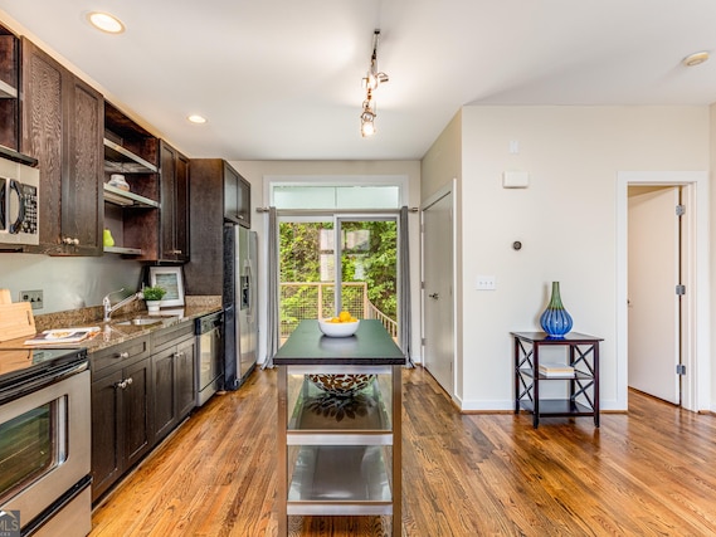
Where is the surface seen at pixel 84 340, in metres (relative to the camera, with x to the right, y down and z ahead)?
(-1.46, 0.38, 1.86)

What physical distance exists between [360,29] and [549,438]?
312 cm

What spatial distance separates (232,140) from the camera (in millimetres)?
3979

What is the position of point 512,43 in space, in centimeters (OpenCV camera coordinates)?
(98, -143, 233)

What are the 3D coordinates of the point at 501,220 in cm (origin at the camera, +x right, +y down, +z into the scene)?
(128, -43, 330)

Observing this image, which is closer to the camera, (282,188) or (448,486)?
(448,486)

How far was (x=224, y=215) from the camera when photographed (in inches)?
146

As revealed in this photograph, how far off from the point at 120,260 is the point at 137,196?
0.72 m

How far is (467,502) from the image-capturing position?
1.99 m

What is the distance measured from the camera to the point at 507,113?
3301 mm

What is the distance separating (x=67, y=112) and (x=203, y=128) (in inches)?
67.5

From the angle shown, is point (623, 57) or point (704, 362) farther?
point (704, 362)

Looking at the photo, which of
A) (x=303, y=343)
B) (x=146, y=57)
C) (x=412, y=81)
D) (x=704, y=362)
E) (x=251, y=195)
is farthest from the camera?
(x=251, y=195)

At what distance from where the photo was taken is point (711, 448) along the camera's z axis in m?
2.67

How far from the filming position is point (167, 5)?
6.17 ft

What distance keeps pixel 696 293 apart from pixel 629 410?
120cm

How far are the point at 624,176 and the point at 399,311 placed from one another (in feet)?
9.09

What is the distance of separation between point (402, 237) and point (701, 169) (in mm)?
2927

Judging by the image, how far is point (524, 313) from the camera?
130 inches

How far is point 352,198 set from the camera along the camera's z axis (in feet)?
16.2

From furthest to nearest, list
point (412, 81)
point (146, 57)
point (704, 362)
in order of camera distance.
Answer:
point (704, 362) → point (412, 81) → point (146, 57)

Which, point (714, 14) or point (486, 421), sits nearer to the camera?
point (714, 14)

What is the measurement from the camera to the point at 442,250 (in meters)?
3.90
